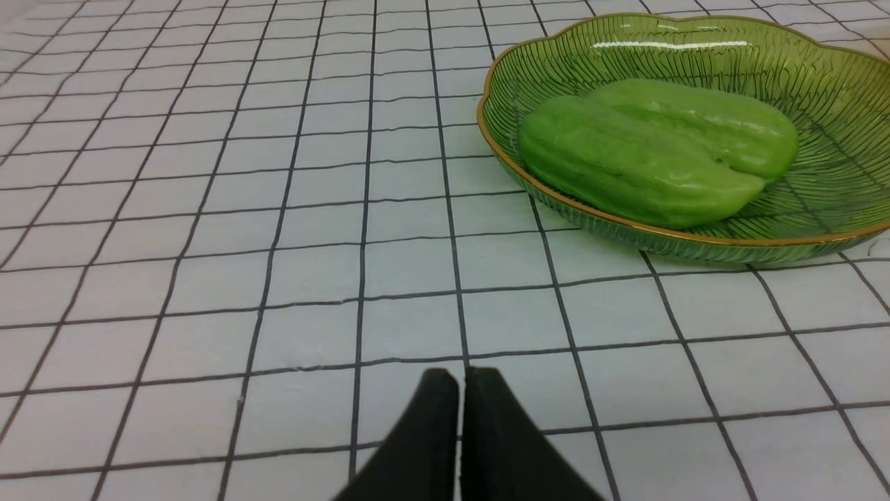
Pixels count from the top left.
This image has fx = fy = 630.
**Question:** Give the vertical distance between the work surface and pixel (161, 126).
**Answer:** 0.0 cm

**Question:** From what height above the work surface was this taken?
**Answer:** 22.1 cm

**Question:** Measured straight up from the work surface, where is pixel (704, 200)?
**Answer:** 3.3 cm

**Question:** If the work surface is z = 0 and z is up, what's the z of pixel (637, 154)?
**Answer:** 4.4 cm

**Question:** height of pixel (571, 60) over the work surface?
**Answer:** 2.4 cm

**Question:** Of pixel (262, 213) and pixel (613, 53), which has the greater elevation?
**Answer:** pixel (613, 53)

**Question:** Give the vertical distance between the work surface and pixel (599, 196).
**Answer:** 1.8 cm

